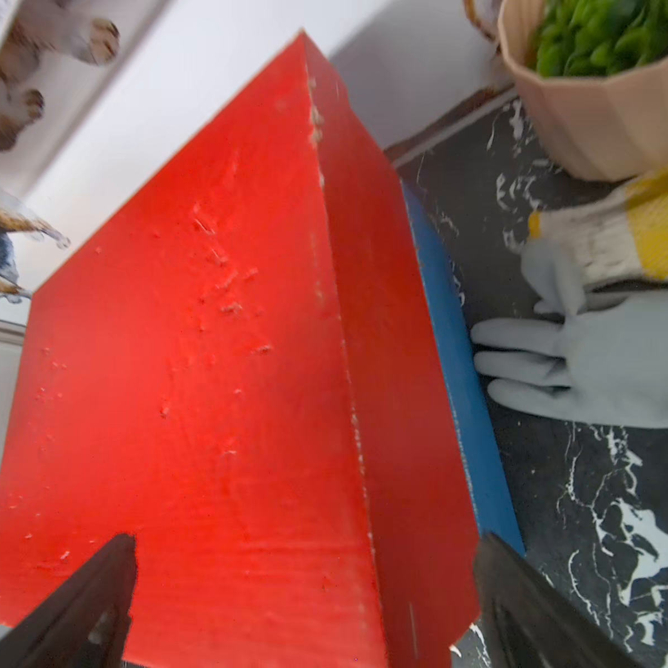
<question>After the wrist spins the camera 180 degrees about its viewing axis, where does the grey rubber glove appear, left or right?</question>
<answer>left</answer>
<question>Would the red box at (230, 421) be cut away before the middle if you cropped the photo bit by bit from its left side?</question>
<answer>yes</answer>
